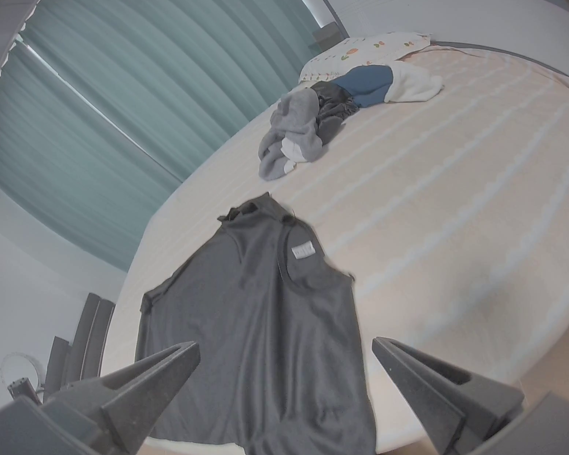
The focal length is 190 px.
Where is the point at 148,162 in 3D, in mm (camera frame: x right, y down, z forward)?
(-1161, -587, 1394)

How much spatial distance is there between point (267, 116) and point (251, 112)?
0.55 meters

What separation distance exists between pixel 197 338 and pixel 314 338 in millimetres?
233

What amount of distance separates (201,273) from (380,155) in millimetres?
441

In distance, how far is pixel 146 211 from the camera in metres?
1.65

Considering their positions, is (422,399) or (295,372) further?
(295,372)

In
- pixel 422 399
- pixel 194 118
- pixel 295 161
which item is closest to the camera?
pixel 422 399

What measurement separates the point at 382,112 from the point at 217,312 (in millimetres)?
559

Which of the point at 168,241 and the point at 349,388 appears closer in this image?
the point at 349,388

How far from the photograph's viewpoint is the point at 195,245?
516 mm

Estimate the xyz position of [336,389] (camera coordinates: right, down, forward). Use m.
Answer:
(0.053, 0.158, 0.143)

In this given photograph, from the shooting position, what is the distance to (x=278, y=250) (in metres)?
0.30

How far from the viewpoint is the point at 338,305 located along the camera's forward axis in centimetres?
19.8

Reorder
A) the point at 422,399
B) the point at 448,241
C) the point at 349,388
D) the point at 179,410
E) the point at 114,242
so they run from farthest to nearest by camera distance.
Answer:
the point at 114,242 > the point at 179,410 > the point at 448,241 > the point at 349,388 > the point at 422,399

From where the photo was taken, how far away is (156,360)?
0.192 feet

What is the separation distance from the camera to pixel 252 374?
200 mm

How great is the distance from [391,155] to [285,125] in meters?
0.26

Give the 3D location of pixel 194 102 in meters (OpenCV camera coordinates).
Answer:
(-0.671, -0.967, 1.235)

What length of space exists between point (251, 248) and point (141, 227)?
203.7 cm

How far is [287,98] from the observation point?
42.4cm

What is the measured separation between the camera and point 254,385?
0.19 m

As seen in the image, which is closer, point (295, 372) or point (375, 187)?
point (295, 372)

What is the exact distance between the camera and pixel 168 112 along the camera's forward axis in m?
1.22
